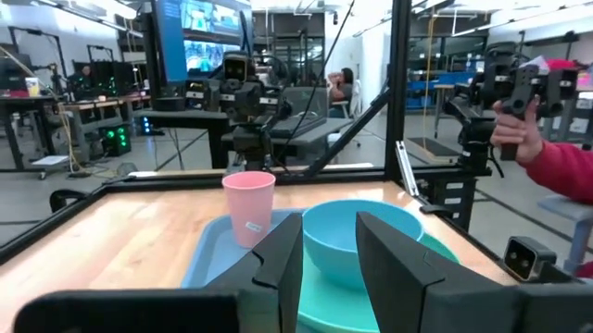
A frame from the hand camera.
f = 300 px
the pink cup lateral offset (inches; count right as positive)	-3.2
